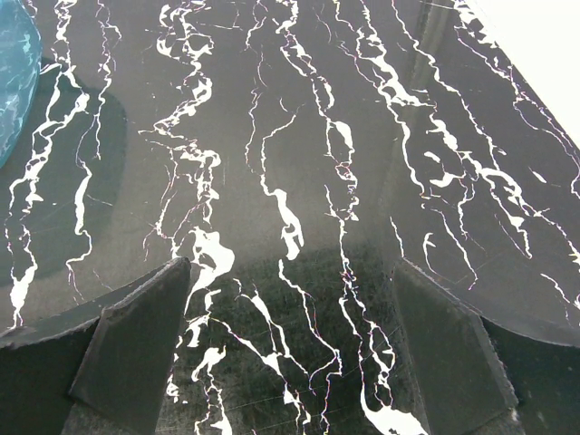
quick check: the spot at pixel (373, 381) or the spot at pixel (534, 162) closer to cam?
The spot at pixel (373, 381).

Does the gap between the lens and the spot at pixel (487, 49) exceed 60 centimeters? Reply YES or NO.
NO.

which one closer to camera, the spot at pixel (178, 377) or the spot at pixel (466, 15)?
The spot at pixel (178, 377).

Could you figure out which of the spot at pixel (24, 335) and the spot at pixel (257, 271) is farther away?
The spot at pixel (257, 271).

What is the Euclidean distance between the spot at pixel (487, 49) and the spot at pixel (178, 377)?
33.6 centimeters.

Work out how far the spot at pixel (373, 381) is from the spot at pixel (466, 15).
31.7 centimeters.

